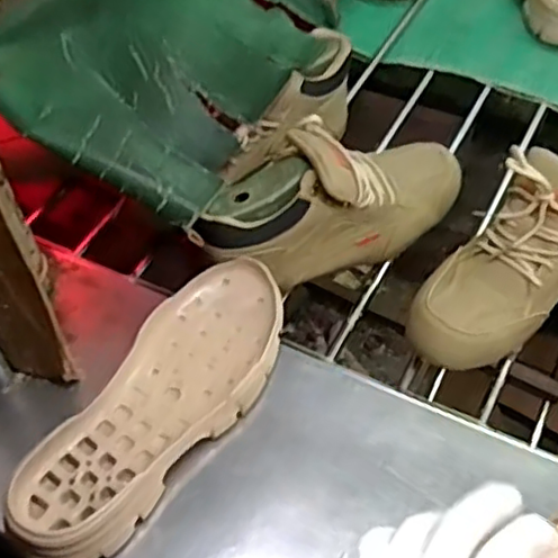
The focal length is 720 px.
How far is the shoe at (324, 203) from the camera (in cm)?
65.6
